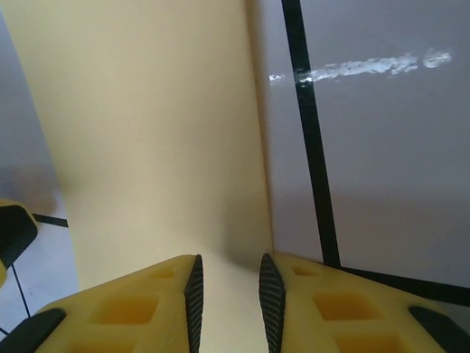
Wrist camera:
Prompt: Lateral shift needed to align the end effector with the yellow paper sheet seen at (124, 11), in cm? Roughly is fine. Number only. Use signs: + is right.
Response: -3

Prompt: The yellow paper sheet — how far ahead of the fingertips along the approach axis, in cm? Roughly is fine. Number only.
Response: 4

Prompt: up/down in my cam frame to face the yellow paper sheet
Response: up

